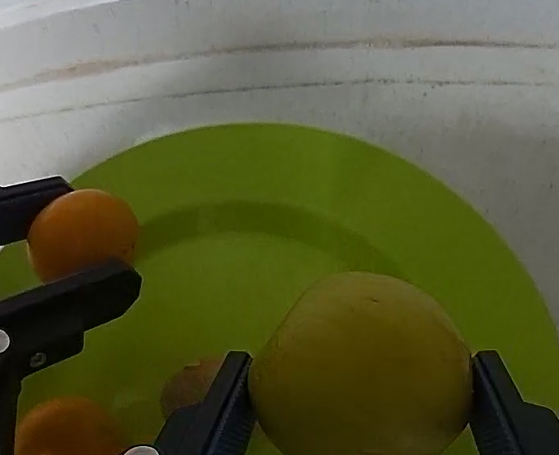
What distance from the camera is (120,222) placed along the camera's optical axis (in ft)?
0.465

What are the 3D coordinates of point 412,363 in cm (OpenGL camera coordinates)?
(2.6, -2.7, -9.3)

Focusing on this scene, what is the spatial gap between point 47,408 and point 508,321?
0.150 m

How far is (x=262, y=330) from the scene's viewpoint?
171 mm

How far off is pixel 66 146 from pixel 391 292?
0.649ft

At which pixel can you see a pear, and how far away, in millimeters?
[361,392], 93 millimeters

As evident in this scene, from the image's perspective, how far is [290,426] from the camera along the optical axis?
9.8 centimetres

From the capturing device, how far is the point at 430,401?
9.2 cm

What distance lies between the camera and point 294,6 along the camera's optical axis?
0.230m

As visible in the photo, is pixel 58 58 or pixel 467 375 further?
pixel 58 58

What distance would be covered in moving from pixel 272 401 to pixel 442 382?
0.036 meters

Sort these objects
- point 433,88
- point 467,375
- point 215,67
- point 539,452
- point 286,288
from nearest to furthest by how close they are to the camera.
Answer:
point 539,452 < point 467,375 < point 286,288 < point 433,88 < point 215,67

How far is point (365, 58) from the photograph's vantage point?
0.243 m

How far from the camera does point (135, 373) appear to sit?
169mm

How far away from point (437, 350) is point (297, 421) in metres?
0.032

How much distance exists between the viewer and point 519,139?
20.6 cm

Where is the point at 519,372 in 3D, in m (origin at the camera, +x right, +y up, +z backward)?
(0.073, -0.046, -0.138)

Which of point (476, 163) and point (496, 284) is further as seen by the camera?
point (476, 163)
